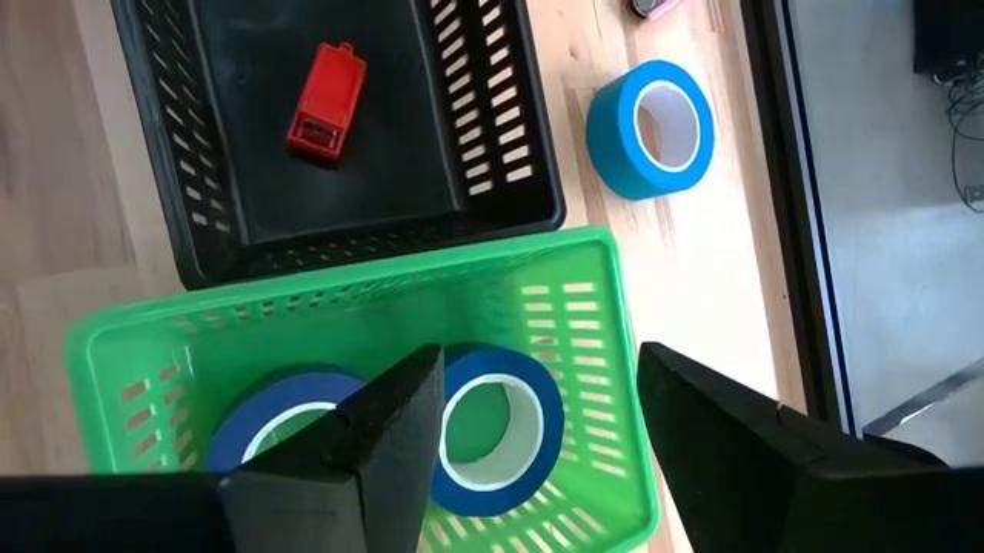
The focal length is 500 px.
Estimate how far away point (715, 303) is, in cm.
27.5
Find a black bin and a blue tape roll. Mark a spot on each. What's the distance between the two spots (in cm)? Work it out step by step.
Black bin: at (442, 182), depth ≈ 20.1 cm
Blue tape roll: at (657, 89), depth ≈ 23.6 cm
Gap across the image ≈ 11.1 cm
Depth gap = 23.6 − 20.1 = 3.5 cm
Straight-line distance = √(gap across the image² + depth gap²) = √(11.1² + 3.5²) = 11.6 cm
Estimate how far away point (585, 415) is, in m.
0.193
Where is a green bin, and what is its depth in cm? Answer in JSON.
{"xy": [169, 355], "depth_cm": 14.8}
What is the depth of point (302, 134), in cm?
16.9
